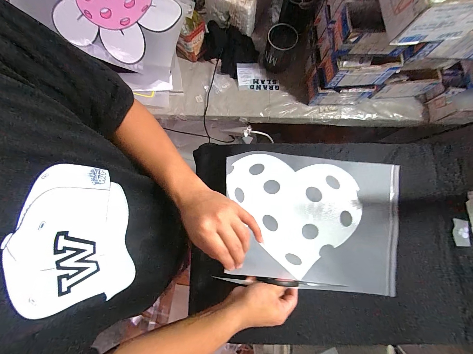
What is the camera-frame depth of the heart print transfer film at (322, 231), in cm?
41.4
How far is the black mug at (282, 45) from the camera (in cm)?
58.2
